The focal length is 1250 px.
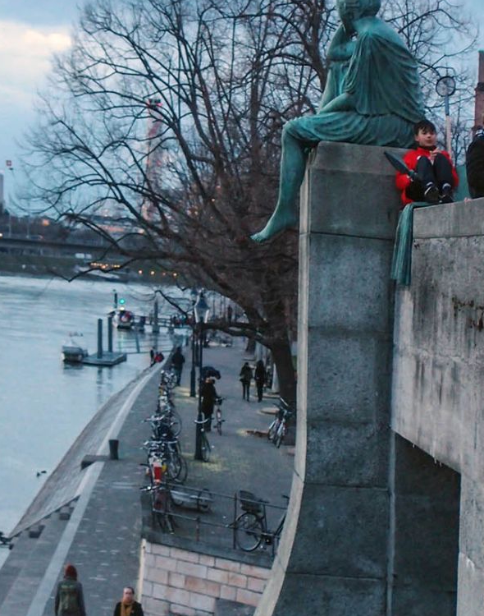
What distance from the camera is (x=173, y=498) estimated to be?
65.8 ft

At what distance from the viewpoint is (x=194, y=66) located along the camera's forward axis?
92.9ft

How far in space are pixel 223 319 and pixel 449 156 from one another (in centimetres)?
2344

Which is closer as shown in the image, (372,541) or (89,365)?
(372,541)

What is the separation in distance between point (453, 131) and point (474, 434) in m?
14.7

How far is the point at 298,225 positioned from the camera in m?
9.43

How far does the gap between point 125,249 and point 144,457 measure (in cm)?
498

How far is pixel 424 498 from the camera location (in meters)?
7.90

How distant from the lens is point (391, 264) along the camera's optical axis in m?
7.93

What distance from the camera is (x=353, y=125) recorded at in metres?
8.17

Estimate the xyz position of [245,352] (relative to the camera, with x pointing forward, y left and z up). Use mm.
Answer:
(58611, -174, -2094)

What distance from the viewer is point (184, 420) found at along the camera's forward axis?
34.1 meters

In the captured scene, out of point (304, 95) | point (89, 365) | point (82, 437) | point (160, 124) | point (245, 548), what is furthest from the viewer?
point (89, 365)

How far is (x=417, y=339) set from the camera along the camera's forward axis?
7.15m

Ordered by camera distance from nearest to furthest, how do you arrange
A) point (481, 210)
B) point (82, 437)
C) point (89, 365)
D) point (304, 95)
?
1. point (481, 210)
2. point (304, 95)
3. point (82, 437)
4. point (89, 365)

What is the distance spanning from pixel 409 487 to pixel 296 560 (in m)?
0.88

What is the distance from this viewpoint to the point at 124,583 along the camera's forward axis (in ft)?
63.4

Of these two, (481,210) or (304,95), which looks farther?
(304,95)

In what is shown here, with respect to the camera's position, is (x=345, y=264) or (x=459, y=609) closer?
(x=459, y=609)

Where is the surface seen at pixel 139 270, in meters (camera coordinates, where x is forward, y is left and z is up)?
(30.61, 2.48, 0.90)

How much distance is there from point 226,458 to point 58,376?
3812 cm

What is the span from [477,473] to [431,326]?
134cm

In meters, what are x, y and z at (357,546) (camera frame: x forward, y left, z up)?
(8.03, -0.74, -1.54)
